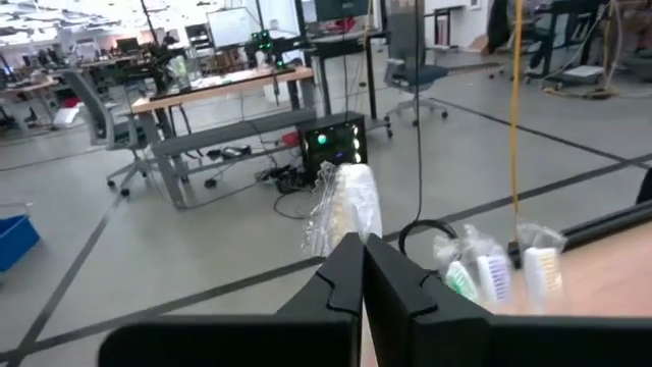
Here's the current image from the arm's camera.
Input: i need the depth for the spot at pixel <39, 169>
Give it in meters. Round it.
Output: ~3.88 meters
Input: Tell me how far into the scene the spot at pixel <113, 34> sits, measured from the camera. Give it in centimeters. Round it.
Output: ~398 centimeters
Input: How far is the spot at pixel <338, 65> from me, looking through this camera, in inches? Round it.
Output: ~127 inches
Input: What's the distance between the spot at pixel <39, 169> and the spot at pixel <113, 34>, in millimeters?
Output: ~1850 millimeters
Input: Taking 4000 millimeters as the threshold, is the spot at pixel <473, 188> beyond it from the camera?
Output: no
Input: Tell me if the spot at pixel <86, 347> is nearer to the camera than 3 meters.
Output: yes
